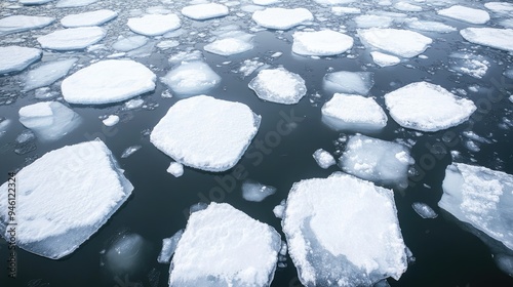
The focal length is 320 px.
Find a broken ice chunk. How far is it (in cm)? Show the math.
Position in the image: (206, 132)
Edge pixels: (150, 135), (258, 128)
Apparent size = √((258 - 150)² + (135 - 128)²) = 108 px
True size ≈ 160.5 cm
Distance = focal length × true size / apparent size = 320 × 160.5 / 108 = 475.6 cm
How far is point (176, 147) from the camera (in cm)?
454.3
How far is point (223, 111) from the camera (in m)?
5.079
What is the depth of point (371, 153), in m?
4.502
